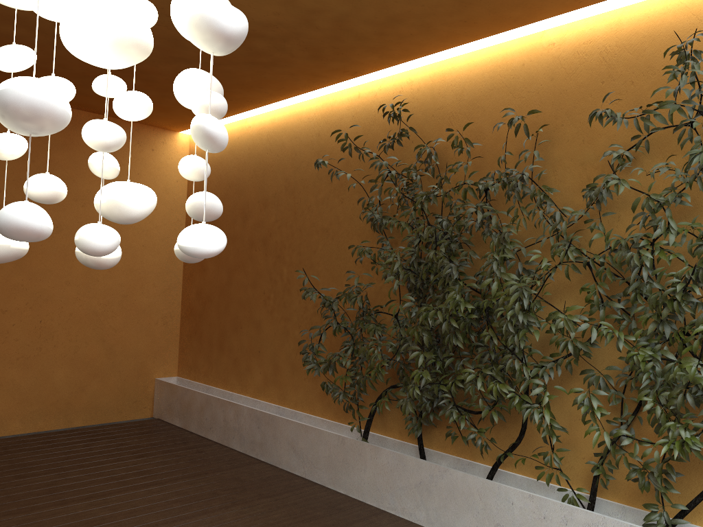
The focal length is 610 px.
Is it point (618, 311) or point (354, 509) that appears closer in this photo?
point (618, 311)

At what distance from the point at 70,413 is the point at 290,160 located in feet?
10.4

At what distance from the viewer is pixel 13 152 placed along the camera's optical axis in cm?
128

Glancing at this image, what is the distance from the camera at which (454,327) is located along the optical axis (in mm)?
3404

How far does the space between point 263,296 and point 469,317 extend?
2574mm

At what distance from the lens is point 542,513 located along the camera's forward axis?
315 centimetres

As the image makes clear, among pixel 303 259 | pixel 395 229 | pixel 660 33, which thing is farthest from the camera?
pixel 303 259

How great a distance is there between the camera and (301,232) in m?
5.10

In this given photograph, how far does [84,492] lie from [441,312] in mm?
2665

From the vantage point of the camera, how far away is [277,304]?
5.29m

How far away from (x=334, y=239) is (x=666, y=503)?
2828 millimetres

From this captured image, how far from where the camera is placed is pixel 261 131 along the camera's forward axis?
5.61 metres

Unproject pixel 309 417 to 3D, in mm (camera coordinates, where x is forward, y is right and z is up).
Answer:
(4870, -338, -1233)

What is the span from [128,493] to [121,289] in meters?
2.52

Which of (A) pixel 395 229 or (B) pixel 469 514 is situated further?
(A) pixel 395 229

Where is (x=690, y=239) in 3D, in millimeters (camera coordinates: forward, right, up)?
(2771, 1545, 108)

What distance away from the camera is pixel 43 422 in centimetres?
556

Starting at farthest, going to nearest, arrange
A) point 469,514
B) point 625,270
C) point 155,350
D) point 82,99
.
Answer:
point 155,350 → point 82,99 → point 469,514 → point 625,270

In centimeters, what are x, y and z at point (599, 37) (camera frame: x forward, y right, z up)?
(333, 136, 124)

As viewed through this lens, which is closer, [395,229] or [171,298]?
[395,229]

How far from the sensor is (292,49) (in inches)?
159

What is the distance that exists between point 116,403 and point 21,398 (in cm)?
87

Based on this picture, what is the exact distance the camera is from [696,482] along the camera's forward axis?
2869mm
